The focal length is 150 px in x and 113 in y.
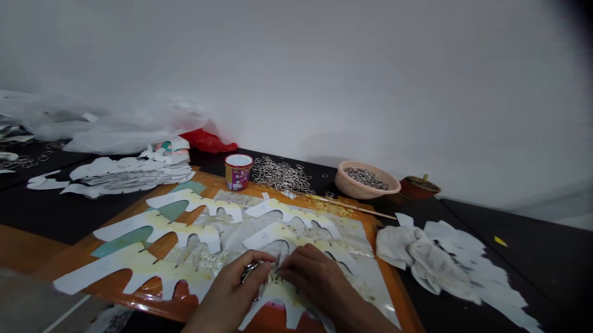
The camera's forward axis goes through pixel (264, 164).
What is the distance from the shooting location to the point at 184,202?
1.221ft

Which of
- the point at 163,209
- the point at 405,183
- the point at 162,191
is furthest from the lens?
the point at 405,183

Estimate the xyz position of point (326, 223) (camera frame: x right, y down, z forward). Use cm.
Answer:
(15.8, 19.9, 37.4)

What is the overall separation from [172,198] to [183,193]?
30mm

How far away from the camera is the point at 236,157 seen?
0.391 m

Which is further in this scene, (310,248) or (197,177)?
(197,177)

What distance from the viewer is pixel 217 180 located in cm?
47.2

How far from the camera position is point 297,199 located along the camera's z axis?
1.454 feet

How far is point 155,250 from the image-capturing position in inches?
10.76

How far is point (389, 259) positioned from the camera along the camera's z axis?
321 mm

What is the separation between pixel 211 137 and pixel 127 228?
0.427 metres

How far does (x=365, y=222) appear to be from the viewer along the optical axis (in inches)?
15.86

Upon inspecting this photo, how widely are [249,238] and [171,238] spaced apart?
0.515ft

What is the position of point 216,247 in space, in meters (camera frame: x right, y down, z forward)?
(-0.095, 0.217, 0.287)

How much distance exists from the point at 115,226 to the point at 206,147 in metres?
0.373

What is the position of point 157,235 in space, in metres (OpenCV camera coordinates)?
(-0.217, 0.189, 0.296)

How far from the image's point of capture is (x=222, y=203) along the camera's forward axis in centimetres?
38.1

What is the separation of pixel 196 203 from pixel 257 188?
0.177 metres

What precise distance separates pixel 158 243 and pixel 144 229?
5.1 cm

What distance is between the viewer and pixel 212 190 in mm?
426

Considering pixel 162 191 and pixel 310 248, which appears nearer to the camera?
pixel 310 248

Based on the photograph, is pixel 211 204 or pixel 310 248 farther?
pixel 211 204

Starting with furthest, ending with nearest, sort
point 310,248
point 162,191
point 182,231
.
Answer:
point 162,191 → point 182,231 → point 310,248
